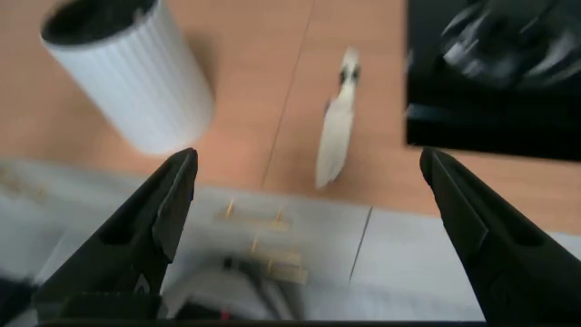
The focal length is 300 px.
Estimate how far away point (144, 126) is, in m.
0.429
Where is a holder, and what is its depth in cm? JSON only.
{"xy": [135, 77], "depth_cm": 36.1}
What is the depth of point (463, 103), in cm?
44.6
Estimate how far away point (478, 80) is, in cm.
46.0
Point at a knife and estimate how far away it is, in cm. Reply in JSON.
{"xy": [336, 127], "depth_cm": 43.6}
